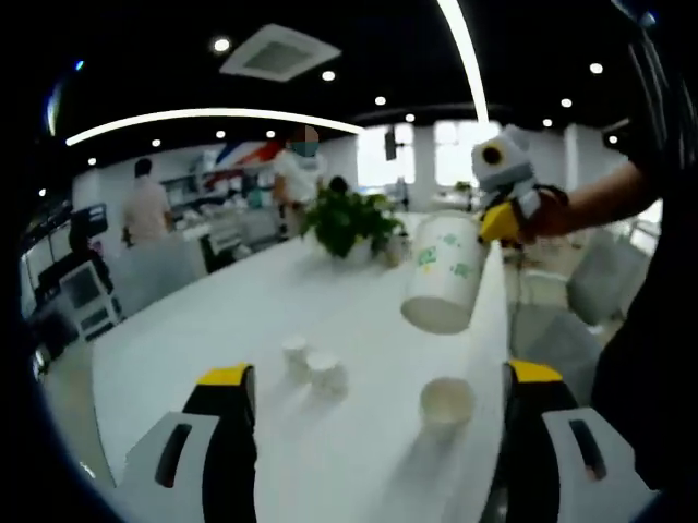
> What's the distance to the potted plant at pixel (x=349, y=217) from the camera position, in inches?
30.6 in
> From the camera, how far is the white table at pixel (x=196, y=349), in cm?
44.1 cm
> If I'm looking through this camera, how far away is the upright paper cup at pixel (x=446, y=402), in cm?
23.4 cm
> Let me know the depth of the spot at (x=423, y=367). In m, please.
0.411 m
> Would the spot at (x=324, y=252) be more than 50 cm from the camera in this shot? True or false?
true
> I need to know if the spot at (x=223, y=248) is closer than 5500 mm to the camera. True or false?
true
